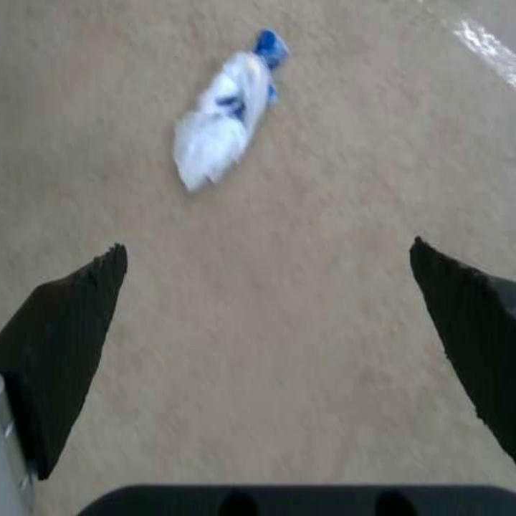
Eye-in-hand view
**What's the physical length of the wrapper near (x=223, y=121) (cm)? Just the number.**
19.8

